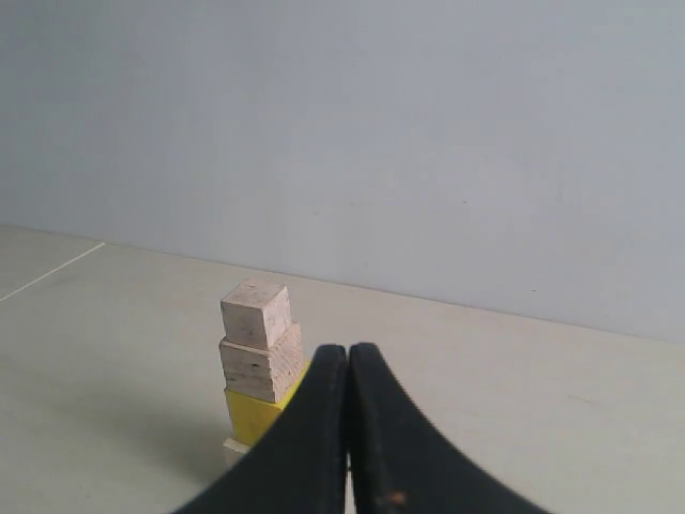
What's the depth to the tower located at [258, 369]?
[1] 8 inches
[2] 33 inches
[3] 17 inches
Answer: [3]
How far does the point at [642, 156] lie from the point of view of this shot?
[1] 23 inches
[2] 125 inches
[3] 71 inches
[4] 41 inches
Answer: [1]
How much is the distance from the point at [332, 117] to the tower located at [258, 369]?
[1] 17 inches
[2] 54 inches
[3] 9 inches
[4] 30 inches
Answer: [1]
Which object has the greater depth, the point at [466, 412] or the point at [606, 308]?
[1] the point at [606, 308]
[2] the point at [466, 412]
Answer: [1]
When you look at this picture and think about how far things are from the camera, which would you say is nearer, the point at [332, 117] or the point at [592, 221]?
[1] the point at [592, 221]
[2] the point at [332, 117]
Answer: [1]
